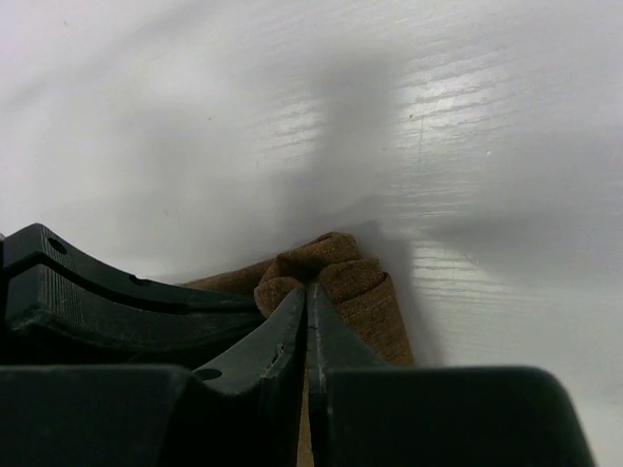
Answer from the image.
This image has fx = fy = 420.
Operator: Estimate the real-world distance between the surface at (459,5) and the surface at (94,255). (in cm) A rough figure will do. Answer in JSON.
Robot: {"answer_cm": 29}
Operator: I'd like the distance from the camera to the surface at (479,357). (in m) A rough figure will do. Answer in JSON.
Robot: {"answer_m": 0.17}
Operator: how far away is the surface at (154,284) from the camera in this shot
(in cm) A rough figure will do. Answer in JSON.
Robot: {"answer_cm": 16}
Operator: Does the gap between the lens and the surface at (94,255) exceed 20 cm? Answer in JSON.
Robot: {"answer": true}
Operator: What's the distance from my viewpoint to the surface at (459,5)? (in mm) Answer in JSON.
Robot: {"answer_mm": 139}
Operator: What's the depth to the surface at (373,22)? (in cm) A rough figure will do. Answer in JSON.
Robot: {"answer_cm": 16}
